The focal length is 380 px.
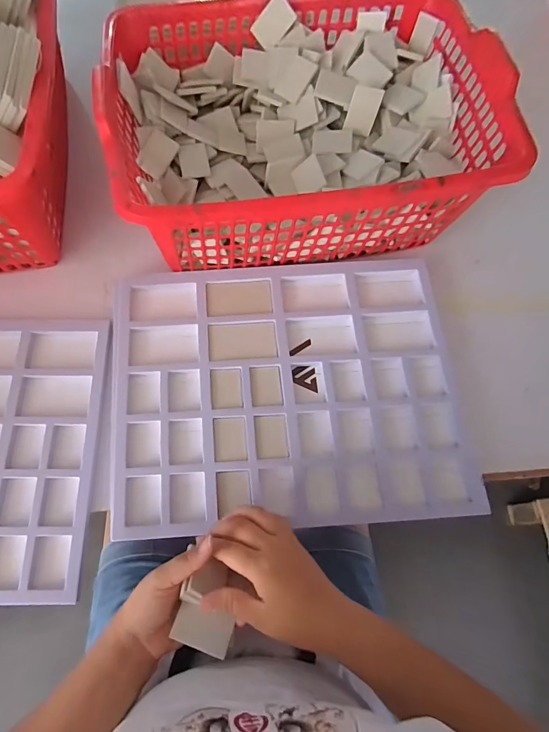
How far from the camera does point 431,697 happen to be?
0.309m

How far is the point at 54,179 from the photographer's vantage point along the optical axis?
53.4 centimetres

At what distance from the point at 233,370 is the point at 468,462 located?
1.001 feet

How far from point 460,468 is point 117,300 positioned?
1.604 ft

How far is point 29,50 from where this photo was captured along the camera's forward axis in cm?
44.5

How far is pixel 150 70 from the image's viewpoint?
553 millimetres

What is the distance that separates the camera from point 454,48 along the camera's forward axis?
23.50 inches

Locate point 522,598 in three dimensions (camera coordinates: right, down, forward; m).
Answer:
(0.706, 0.681, 1.136)

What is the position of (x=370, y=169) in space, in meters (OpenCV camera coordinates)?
(0.119, -0.250, 0.543)

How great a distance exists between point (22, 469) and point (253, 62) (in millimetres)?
643

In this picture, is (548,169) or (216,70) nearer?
(216,70)

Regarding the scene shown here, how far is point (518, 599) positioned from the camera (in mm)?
1144

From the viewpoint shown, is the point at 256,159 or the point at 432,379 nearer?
the point at 432,379

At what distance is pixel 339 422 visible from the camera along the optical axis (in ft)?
1.578

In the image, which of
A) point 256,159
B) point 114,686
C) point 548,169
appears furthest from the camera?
point 548,169

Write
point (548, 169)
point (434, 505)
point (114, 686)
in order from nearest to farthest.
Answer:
point (114, 686) → point (434, 505) → point (548, 169)

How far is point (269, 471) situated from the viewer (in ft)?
1.453

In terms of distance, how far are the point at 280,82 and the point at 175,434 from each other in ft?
1.693

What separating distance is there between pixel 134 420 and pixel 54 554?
0.180 metres

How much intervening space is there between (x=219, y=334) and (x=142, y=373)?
0.111 m

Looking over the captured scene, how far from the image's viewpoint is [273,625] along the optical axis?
30.5cm

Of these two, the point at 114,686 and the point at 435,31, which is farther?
the point at 435,31

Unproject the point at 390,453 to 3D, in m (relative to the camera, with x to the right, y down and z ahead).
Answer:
(0.136, 0.111, 0.475)
